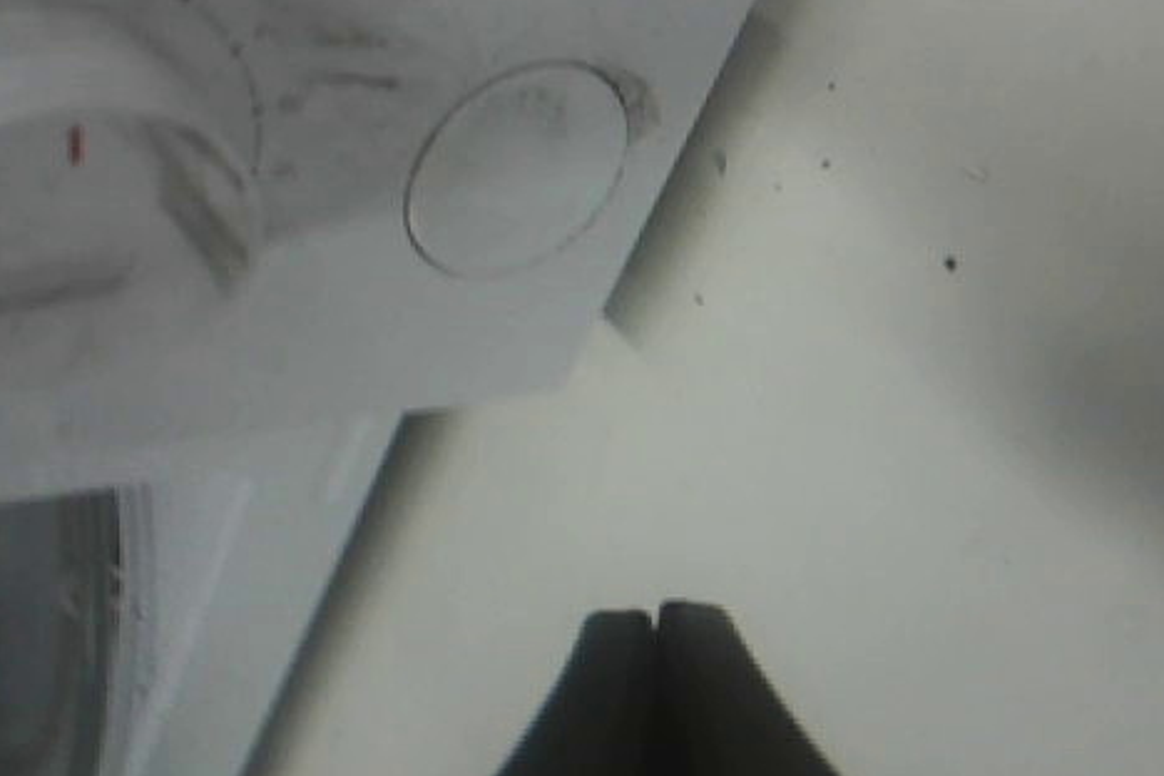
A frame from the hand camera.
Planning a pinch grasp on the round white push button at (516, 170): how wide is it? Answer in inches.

about 1.3 inches

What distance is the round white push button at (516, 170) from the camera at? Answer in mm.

about 168 millimetres

